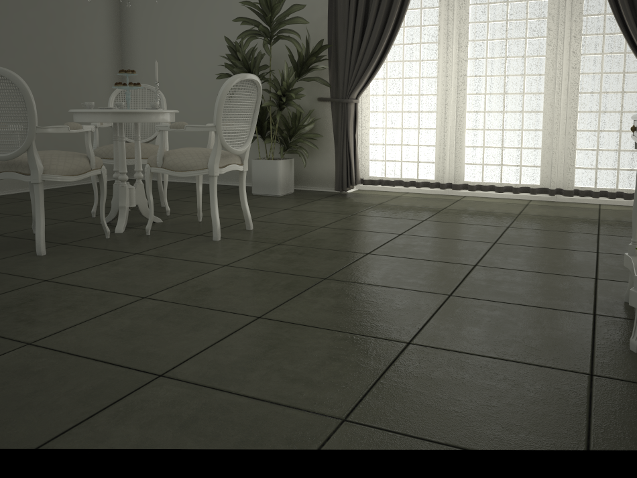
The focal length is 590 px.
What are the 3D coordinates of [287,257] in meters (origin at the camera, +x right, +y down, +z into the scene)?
(-0.17, 0.10, 3.35)

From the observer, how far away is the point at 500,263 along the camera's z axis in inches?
127

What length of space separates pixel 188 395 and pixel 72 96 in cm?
568

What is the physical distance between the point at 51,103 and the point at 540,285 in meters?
5.46

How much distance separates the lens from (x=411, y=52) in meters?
5.44

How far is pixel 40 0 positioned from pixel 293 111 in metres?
2.87

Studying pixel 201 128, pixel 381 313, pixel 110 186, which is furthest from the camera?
pixel 110 186

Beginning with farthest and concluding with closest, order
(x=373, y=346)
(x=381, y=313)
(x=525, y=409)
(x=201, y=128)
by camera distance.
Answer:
(x=201, y=128) > (x=381, y=313) > (x=373, y=346) > (x=525, y=409)

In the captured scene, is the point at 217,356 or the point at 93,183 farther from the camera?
the point at 93,183

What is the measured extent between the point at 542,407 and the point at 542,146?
13.0ft

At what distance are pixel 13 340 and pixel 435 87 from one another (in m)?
4.31

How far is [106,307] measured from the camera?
2.51 meters

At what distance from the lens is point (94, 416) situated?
64.3 inches

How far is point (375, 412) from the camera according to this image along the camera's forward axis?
165 centimetres

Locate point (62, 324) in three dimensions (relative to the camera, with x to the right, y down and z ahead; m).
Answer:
(-0.98, 0.33, 2.31)

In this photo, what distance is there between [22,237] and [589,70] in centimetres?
457

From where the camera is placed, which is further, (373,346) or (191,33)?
(191,33)

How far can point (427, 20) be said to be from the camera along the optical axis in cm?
538

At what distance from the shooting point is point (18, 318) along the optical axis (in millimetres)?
2382

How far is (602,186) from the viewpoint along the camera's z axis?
504 cm

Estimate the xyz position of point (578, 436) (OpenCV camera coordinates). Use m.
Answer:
(0.65, 0.49, 1.54)

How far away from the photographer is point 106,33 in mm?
6806

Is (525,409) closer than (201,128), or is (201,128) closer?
(525,409)
